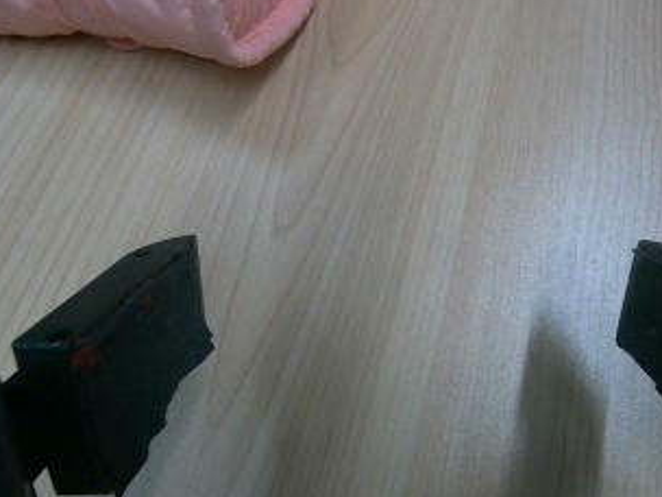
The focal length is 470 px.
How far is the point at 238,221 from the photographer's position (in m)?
0.131

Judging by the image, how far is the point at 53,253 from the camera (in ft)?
0.441

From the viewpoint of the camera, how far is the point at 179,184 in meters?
0.138

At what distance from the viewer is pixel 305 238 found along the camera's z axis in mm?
127

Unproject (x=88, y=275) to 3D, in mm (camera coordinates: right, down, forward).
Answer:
(-64, 7, 130)

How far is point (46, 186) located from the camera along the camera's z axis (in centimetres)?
14.3

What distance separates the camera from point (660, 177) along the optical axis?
0.122 meters

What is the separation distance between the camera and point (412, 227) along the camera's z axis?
0.408ft

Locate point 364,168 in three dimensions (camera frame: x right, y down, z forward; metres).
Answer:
(0.010, -0.022, 0.132)

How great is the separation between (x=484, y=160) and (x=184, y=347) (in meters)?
0.092

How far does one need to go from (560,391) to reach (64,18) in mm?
174

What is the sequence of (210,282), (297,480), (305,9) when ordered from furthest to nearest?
(305,9) > (210,282) > (297,480)

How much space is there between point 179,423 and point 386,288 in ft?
0.192

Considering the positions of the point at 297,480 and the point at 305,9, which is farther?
the point at 305,9

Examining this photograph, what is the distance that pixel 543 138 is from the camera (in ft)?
0.426

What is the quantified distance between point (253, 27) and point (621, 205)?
0.116 meters

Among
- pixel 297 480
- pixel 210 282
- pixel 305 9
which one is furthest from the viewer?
pixel 305 9

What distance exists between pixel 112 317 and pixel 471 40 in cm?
13.1

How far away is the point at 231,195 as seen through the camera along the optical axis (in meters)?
0.134

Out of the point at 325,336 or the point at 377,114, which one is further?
the point at 377,114

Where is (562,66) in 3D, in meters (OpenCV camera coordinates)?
(0.071, -0.056, 0.138)

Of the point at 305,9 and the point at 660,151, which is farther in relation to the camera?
the point at 305,9
